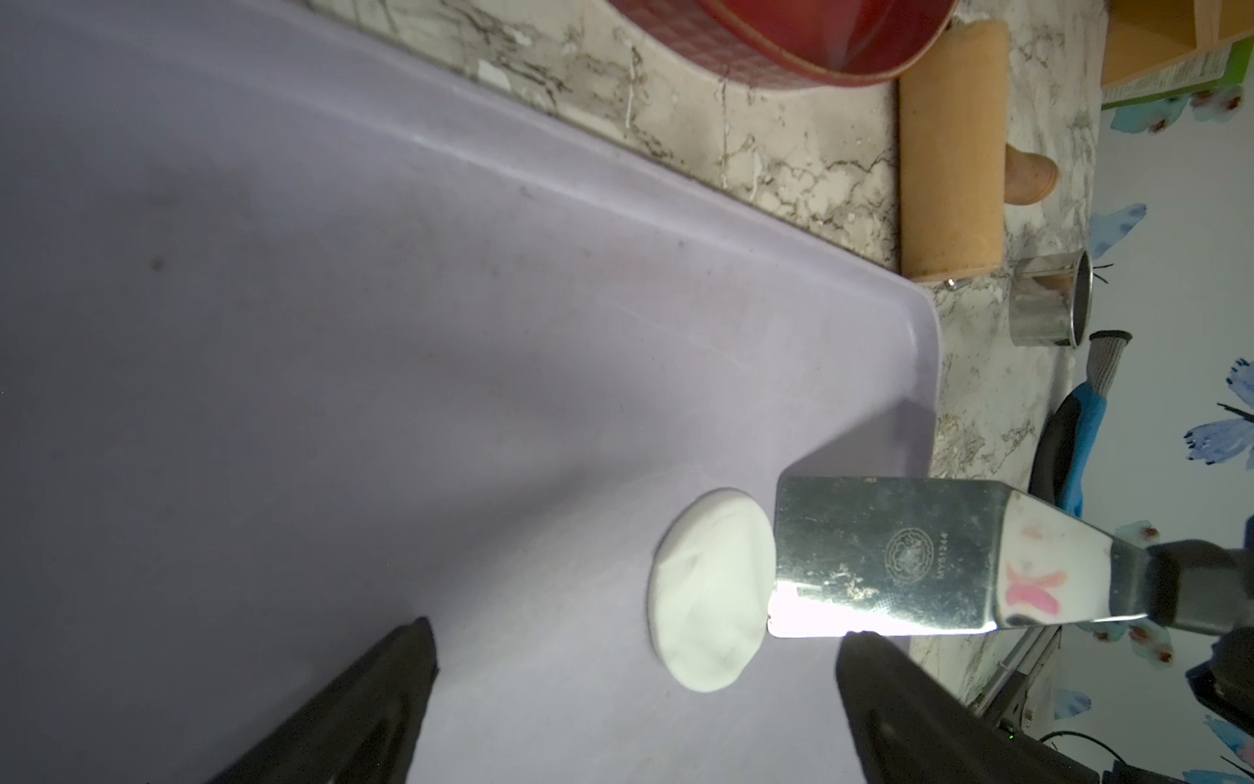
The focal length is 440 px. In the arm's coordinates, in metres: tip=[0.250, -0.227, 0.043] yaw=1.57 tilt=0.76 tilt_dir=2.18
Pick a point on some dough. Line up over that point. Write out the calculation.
Dough: pixel (712, 581)
Spot straight below the gripper: (564, 593)
Offset right in the picture ≈ 0.054 m
Offset up in the picture ≈ -0.012 m (measured parallel to the ground, though from here the point appears above the landing spot)
Picture right, in the arm's axes = (cos(yaw), sin(yaw)) = (cos(1.57), sin(1.57)) = (0.001, 1.000)
Picture up, in the arm's axes = (-sin(yaw), cos(yaw)) = (-1.000, 0.001)
Move = offset right * picture right + offset up * picture up = 0.054 * (0.001, 1.000) + (-0.012) * (-1.000, 0.001) = (0.012, 0.054) m
New position = tip + move = (0.250, -0.227) + (0.012, 0.054) = (0.262, -0.173) m
Length of the move = sqrt(0.012^2 + 0.054^2) = 0.055 m
Lined up before the move (within 0.02 m)? 0.055 >= 0.02, so no
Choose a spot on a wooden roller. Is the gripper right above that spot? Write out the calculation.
Wooden roller: pixel (955, 88)
Spot straight below the gripper: (564, 593)
Offset right in the picture ≈ 0.172 m
Offset up in the picture ≈ 0.167 m
Picture right, in the arm's axes = (cos(yaw), sin(yaw)) = (cos(1.57), sin(1.57)) = (0.001, 1.000)
Picture up, in the arm's axes = (-sin(yaw), cos(yaw)) = (-1.000, 0.001)
Move = offset right * picture right + offset up * picture up = 0.172 * (0.001, 1.000) + 0.167 * (-1.000, 0.001) = (-0.167, 0.172) m
New position = tip + move = (0.250, -0.227) + (-0.167, 0.172) = (0.083, -0.055) m
Length of the move = sqrt((-0.167)^2 + 0.172^2) = 0.240 m
Lined up (within 0.02 m)? 0.240 >= 0.02, so no
